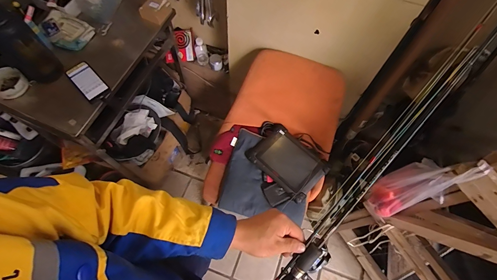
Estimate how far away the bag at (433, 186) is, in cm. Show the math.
Opposite edges: (363, 203), (492, 167)
Actual span ≈ 39.1 cm
Apparent span = sqrt((492 - 363)^2 + (203 - 167)^2) = 134 px
Focal length ≈ 270 px
Depth = focal length * actual span / apparent span = 270 * 39.1 / 134 = 78.8 cm
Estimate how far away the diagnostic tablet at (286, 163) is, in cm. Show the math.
Opposite edges: (262, 124), (321, 177)
Actual span ≈ 34.1 cm
Apparent span = sqrt((321 - 262)^2 + (177 - 124)^2) = 79 px
Depth = focal length * actual span / apparent span = 270 * 34.1 / 79 = 116.5 cm
